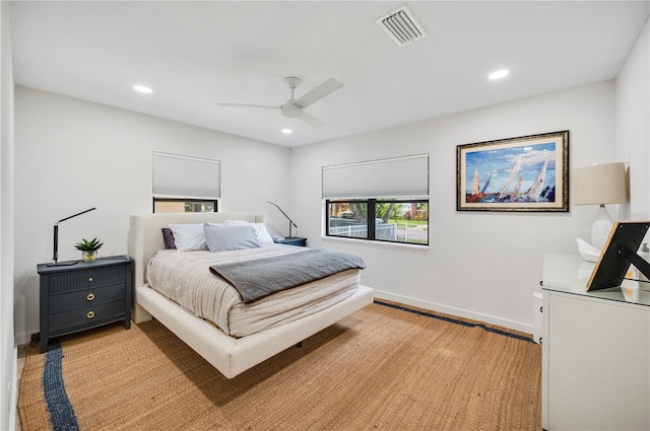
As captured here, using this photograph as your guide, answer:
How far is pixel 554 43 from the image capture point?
1915mm

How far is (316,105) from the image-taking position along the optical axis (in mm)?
3119

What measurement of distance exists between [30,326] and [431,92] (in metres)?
4.50

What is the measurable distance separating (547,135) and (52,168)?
16.2 feet

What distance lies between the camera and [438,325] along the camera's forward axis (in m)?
3.04

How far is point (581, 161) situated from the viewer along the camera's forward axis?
8.43 ft

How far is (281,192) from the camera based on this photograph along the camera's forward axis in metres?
5.04

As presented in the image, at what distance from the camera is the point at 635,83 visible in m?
1.93

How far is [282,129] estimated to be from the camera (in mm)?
3980

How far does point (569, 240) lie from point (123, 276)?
443cm

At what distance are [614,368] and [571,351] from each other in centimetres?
15

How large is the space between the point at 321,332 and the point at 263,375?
88 cm

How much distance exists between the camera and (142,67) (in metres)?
2.27

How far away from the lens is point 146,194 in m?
3.40

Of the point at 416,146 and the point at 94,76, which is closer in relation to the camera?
the point at 94,76

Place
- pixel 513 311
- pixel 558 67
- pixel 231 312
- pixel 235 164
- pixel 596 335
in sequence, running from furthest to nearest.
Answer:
pixel 235 164 → pixel 513 311 → pixel 558 67 → pixel 231 312 → pixel 596 335

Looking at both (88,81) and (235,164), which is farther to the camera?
(235,164)

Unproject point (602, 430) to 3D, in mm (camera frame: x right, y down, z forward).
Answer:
(1276, 989, 1268)

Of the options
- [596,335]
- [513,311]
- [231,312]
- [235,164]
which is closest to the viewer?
[596,335]

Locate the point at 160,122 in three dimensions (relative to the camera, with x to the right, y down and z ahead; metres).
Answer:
(-2.08, -1.19, 3.50)

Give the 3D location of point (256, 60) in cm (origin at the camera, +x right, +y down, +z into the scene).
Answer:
(-54, -122, 217)

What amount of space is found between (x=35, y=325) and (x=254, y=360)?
2490mm

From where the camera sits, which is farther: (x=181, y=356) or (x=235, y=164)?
(x=235, y=164)
